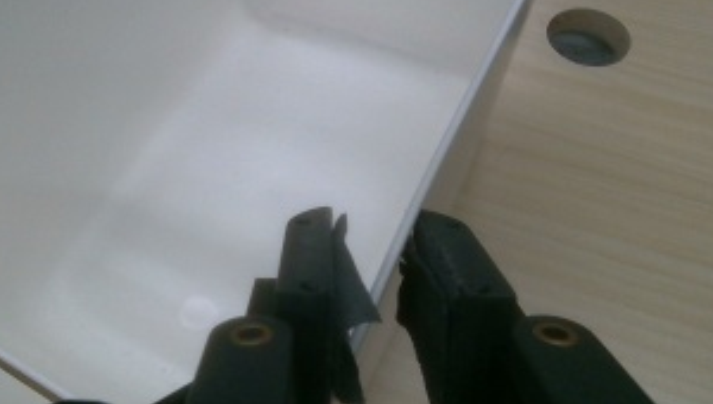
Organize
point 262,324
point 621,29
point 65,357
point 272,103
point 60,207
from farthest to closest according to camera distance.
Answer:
1. point 621,29
2. point 272,103
3. point 60,207
4. point 65,357
5. point 262,324

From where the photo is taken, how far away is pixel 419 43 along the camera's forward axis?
12.05 inches

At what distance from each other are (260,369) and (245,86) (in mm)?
265

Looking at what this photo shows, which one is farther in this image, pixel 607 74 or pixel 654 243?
pixel 607 74

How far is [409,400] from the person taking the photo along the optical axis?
8.80 inches

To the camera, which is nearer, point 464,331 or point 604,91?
point 464,331

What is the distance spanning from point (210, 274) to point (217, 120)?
0.095 metres

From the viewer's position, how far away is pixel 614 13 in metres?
0.338

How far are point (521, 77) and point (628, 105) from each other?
0.061m

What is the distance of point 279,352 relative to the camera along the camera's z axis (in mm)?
65

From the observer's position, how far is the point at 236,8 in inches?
12.70

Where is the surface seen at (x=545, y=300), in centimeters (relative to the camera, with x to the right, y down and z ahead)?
(8.9, 4.7, 24.8)

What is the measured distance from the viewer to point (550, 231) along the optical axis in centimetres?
26.5

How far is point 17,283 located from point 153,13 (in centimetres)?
15.7

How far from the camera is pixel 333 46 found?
0.320 m

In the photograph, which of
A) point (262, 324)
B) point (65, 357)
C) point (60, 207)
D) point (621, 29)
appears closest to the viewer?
point (262, 324)

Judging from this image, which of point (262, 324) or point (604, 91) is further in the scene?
point (604, 91)

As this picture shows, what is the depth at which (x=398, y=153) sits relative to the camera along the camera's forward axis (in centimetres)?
28.4

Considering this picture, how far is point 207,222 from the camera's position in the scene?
0.863ft

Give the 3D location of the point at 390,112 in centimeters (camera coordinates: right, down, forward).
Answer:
(1.9, -5.0, 29.7)

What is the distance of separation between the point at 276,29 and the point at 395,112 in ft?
0.319

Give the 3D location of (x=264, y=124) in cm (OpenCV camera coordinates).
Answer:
(-5.2, -4.4, 29.3)

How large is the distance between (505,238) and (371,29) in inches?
5.72
